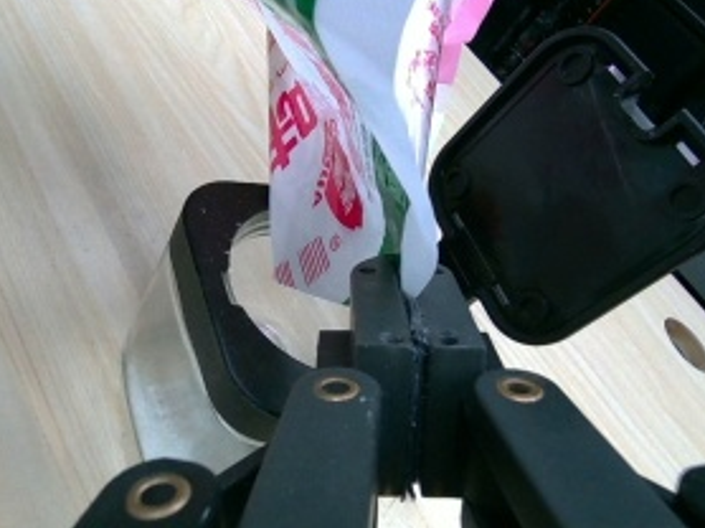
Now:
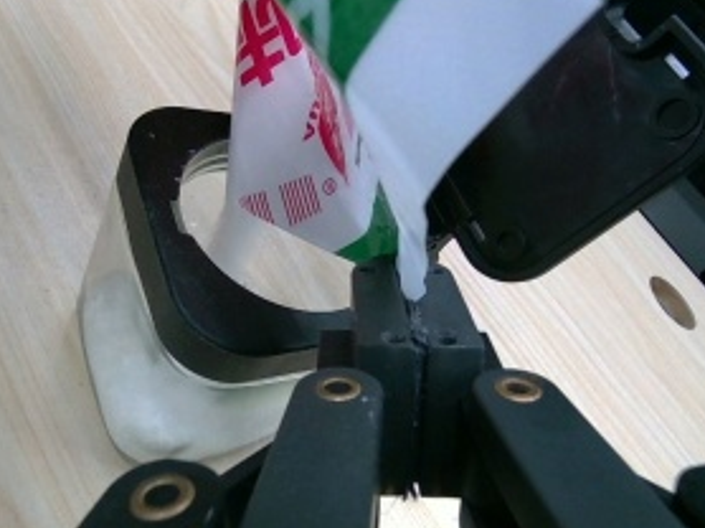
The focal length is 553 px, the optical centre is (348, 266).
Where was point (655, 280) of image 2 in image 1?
[669, 321]
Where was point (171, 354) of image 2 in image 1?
[221, 417]
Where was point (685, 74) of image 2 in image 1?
[696, 162]
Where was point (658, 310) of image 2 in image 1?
[673, 353]
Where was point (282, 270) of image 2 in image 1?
[309, 319]
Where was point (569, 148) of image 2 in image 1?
[588, 223]
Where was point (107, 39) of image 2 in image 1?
[145, 97]
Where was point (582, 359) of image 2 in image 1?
[598, 403]
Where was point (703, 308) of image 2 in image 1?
out of view
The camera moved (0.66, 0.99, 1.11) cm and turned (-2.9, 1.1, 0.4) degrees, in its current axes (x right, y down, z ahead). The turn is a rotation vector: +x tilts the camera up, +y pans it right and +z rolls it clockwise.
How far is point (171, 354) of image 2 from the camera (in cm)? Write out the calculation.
Match in image 1: (221, 417)
Lens distortion: small
With the camera's turn undone = (221, 417) rotated by (2.9, -1.1, -0.4) degrees = (212, 389)
Shift in x = 212 - 171 = 41 px
Pixels from centre = 212 - 348 = -136 px
Depth = (focal length × move right - pixels from centre × move ahead) / shift = (553 × 0.66 - (-136) × 1.11) / 41 = (364.98 - (-150.96)) / 41 = 515.94 / 41 = 12.6 cm
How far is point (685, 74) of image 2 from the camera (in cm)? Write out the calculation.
Match in image 1: (696, 162)
Lens distortion: small
With the camera's turn undone = (696, 162) rotated by (2.9, -1.1, -0.4) degrees = (684, 132)
Shift in y = 132 - 74 = 58 px
Pixels from centre = 132 - 266 = -134 px
Depth = (focal length × move down - pixels from centre × move ahead) / shift = (553 × 0.99 - (-134) × 1.11) / 58 = (547.47 - (-148.74)) / 58 = 696.21 / 58 = 12.0 cm
